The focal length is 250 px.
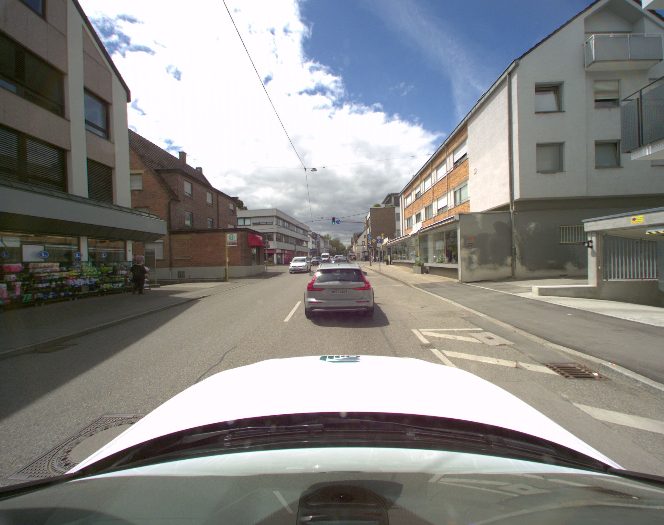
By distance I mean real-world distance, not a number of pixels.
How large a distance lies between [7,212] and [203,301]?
19.5 ft

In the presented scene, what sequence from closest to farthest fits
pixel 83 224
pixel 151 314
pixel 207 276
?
1. pixel 151 314
2. pixel 83 224
3. pixel 207 276

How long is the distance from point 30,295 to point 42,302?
1.40 ft

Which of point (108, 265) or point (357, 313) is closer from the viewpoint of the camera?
point (357, 313)

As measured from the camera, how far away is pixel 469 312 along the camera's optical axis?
6.93 metres

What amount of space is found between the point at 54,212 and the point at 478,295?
15.0m

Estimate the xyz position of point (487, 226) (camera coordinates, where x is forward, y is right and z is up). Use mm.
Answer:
(12194, 7392, 1652)

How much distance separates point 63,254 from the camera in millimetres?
10092

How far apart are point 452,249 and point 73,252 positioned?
18443 mm

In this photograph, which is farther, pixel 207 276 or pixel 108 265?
pixel 207 276

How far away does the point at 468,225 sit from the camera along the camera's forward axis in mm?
12195

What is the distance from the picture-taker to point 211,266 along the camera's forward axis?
71.2 feet

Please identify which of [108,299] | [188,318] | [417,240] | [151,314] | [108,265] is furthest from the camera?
[417,240]

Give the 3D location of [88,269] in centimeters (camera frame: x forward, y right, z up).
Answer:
(1016, -1015, -34)

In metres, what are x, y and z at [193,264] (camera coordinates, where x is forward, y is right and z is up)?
(21.84, -12.62, -0.30)

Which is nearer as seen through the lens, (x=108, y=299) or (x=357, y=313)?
(x=357, y=313)

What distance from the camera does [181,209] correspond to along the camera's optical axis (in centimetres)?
2334

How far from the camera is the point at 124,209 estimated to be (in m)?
11.5

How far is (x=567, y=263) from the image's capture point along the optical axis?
12099 millimetres

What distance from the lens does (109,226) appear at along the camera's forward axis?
34.4 feet

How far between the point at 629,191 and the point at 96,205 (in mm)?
23486

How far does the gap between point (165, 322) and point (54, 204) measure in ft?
20.8

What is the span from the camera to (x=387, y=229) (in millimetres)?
50099
